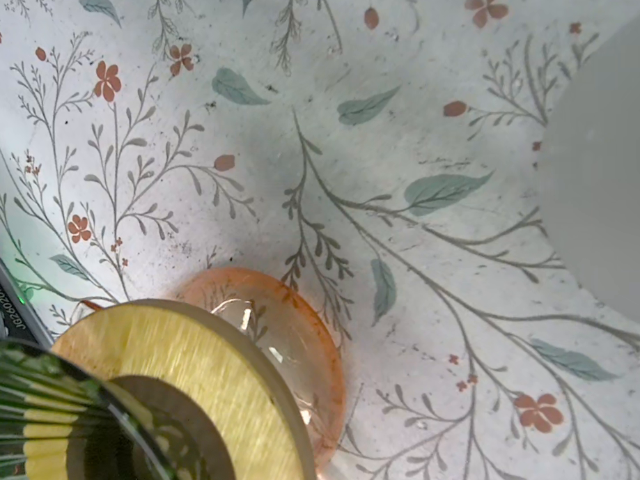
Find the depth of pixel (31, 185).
10.0 in
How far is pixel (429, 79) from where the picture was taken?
8.1 in
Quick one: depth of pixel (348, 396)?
8.5 in
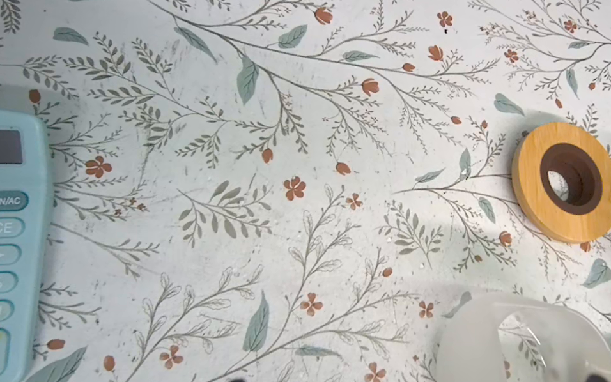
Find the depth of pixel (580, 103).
14.7 in
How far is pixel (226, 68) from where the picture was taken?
14.1 in
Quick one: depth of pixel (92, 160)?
13.2 in
